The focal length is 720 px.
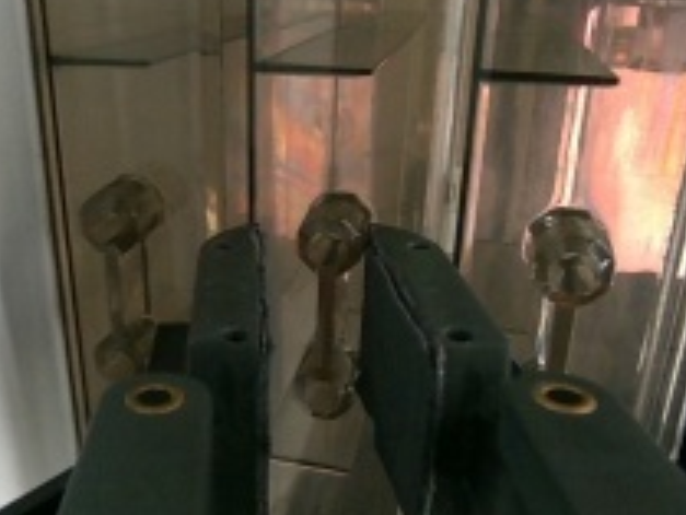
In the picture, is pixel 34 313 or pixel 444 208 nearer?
pixel 444 208

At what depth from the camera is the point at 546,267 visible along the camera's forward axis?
0.334ft

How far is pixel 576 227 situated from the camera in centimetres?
10.2

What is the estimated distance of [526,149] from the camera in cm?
10.4

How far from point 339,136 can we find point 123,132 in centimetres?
4.1

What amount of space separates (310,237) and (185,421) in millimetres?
33

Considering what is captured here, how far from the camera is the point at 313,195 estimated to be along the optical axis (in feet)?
0.299

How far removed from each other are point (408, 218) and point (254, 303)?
0.023 m

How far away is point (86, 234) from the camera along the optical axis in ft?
0.359

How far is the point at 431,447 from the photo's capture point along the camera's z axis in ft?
0.257

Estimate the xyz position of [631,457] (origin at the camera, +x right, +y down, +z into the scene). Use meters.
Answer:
(0.025, 0.017, 0.066)

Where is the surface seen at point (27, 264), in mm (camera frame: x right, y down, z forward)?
(-55, 1, 119)

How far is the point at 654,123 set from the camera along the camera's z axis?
0.328ft

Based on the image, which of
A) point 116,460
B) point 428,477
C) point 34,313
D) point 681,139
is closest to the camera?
point 116,460

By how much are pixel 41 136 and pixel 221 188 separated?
0.125 ft

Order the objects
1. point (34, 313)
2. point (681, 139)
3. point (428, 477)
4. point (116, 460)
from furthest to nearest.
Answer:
point (34, 313)
point (681, 139)
point (428, 477)
point (116, 460)

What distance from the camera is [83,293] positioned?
0.125 meters

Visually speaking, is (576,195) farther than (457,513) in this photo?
Yes

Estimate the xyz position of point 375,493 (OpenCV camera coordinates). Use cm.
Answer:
(0.5, 3.7, 11.4)

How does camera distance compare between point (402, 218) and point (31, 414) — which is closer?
point (402, 218)

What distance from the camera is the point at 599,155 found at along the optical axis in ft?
0.337

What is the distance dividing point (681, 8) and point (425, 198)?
1.60 inches

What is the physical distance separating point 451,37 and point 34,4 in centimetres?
6.5
